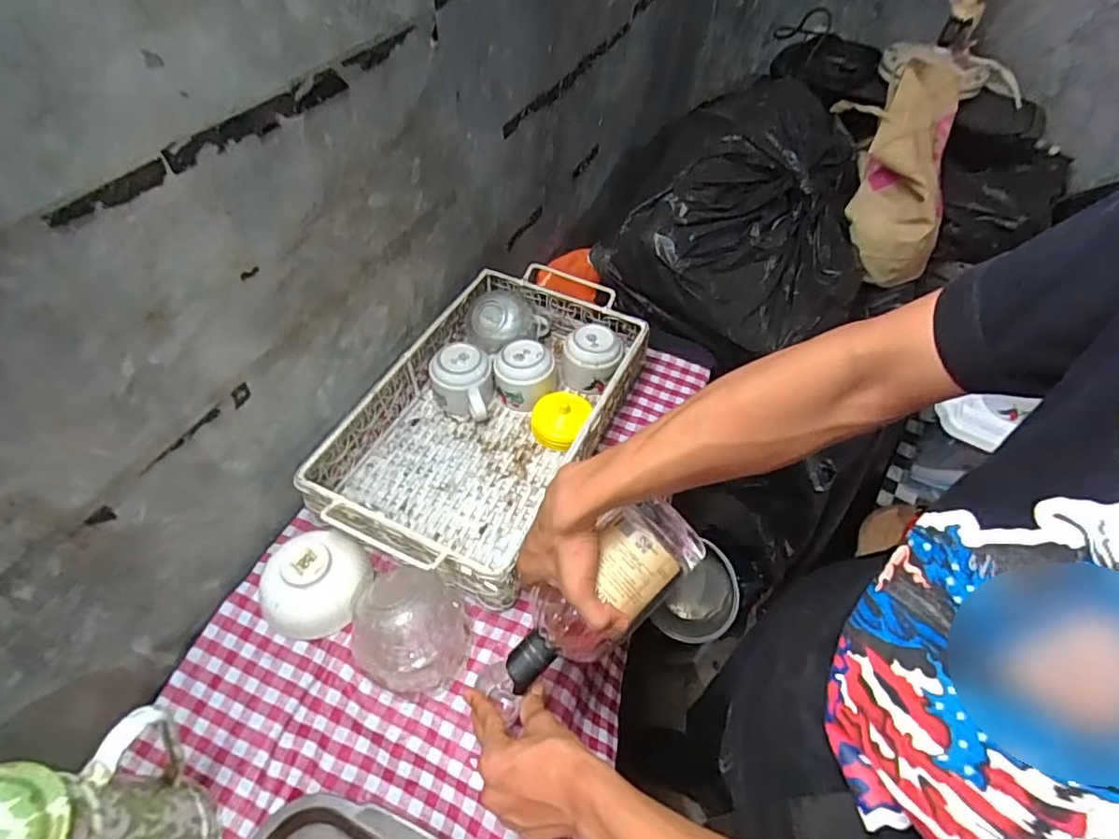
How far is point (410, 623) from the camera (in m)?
0.528
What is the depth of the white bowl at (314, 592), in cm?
59.6
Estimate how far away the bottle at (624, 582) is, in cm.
50.6
